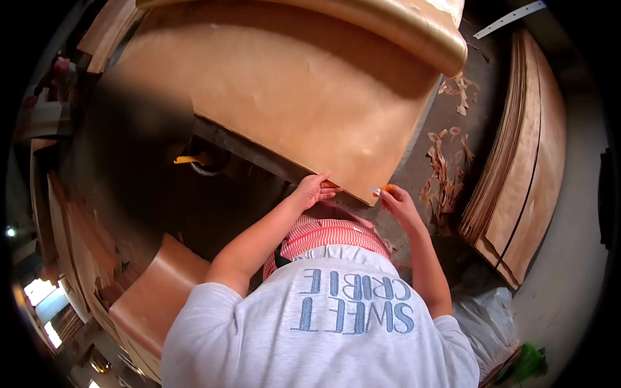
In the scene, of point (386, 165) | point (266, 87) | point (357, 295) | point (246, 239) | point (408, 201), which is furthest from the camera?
point (386, 165)

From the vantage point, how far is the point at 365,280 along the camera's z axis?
23.2cm

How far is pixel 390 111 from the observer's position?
48.7 centimetres

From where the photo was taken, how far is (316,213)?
63.9cm

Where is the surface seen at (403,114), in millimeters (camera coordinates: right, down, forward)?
(266, -243, 491)

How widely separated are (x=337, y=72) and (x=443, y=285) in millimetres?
584

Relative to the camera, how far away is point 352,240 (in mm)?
401

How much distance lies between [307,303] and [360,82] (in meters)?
0.53

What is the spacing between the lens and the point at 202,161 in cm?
58.4

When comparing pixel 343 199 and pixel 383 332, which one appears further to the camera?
pixel 343 199

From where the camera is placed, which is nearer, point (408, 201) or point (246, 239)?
point (246, 239)

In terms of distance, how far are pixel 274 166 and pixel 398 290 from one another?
42.2 cm

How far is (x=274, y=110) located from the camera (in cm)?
47.9

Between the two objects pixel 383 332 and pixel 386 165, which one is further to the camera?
pixel 386 165

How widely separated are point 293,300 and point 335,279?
0.189ft

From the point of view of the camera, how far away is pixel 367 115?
0.49m

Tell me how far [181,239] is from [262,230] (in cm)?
142.7

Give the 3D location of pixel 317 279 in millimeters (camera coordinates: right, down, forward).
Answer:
(8, 95, 221)

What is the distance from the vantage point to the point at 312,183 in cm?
45.8

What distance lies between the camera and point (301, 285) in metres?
0.21

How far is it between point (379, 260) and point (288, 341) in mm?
242

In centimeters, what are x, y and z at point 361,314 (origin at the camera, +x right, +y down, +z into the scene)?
(5.7, 12.8, 19.0)

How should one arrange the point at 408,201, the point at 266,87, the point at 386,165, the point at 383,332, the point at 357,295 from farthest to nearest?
the point at 386,165 > the point at 266,87 > the point at 408,201 > the point at 357,295 > the point at 383,332
